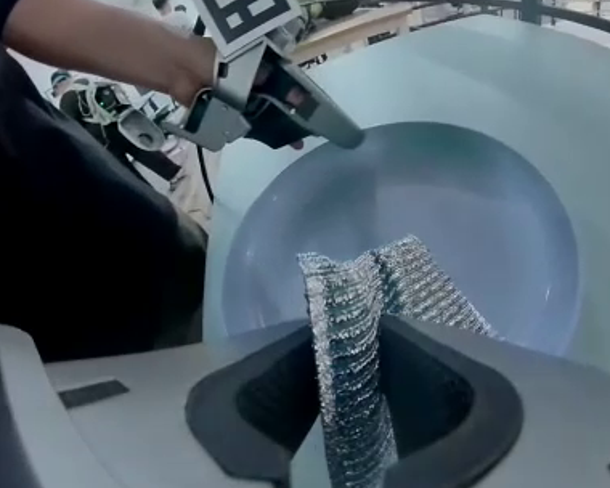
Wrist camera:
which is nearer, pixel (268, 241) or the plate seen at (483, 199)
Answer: Going with the plate seen at (483, 199).
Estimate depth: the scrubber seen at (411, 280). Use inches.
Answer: Somewhere near 4.9in.
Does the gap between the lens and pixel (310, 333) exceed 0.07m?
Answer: Yes
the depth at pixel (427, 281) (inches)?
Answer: Maybe 4.9in.
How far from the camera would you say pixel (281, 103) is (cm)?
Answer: Pixel (281, 103) sits about 18.0cm away.
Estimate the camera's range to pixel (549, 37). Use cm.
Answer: 21.8cm from the camera.
